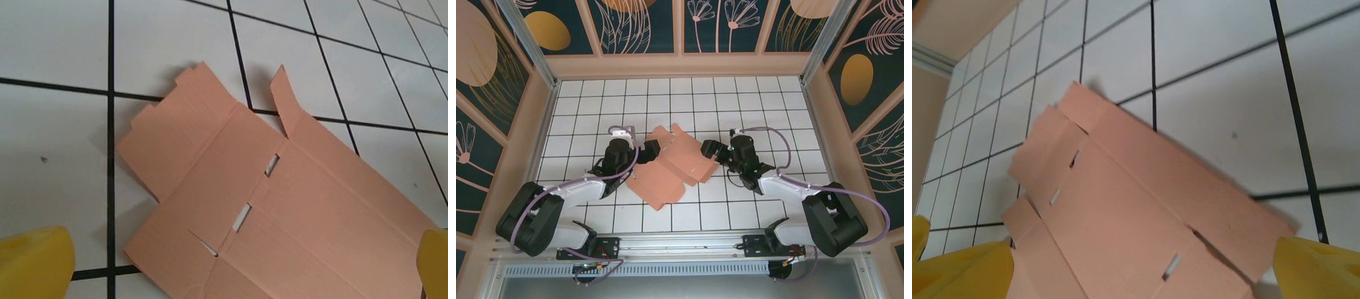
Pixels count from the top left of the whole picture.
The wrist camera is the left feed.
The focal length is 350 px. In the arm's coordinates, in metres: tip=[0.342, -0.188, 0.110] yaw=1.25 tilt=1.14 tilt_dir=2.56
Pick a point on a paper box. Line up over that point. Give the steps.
Paper box: at (313, 232)
Where the gripper would land: (139, 295)
Gap right in the picture ≈ 0.108 m
Gap up in the picture ≈ 0.046 m
Picture right, in the arm's axes = (cos(yaw), sin(yaw)) = (cos(1.25), sin(1.25)) = (0.315, 0.949)
Picture up, in the arm's axes = (-sin(yaw), cos(yaw)) = (-0.949, 0.315)
Move = gap right * picture right + gap up * picture up = 0.108 * (0.315, 0.949) + 0.046 * (-0.949, 0.315) = (-0.010, 0.117) m
Target = tip + move = (0.342, -0.188) + (-0.010, 0.117) = (0.332, -0.071) m
Distance to move = sqrt((-0.010)^2 + 0.117^2) = 0.117 m
Lined up to begin with (within 0.02 m)? 0.117 >= 0.02, so no
